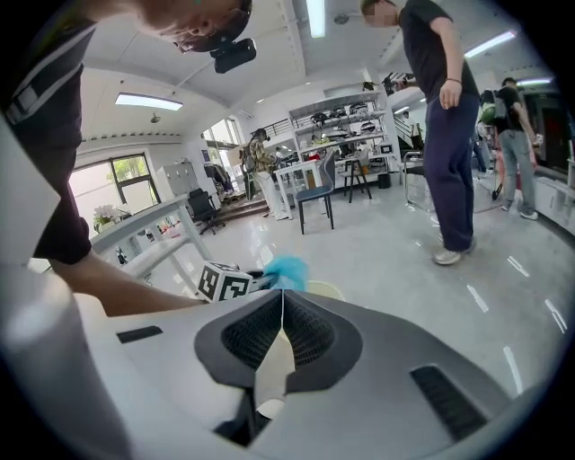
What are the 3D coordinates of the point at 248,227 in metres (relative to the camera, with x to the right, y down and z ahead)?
(-0.641, 0.047, 2.391)

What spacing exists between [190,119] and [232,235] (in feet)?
11.27

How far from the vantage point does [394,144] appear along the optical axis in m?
2.04

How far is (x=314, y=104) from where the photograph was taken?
208.7 cm

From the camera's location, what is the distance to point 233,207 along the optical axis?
3765 mm

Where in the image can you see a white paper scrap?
(273,366)

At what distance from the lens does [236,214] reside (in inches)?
131.82

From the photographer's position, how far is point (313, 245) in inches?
51.21

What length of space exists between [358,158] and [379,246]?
1.45 meters

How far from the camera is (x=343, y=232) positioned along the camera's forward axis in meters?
1.35

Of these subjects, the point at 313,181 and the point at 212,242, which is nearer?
the point at 212,242

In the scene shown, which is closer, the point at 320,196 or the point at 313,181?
the point at 320,196

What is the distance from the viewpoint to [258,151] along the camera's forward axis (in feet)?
6.37

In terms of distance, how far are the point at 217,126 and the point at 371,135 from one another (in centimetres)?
634.0

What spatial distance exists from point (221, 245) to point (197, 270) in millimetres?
616

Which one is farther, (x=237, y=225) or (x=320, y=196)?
(x=237, y=225)

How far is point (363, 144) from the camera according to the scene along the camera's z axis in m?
4.42

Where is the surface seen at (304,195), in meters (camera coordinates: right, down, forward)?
(0.216, -0.325, 1.466)
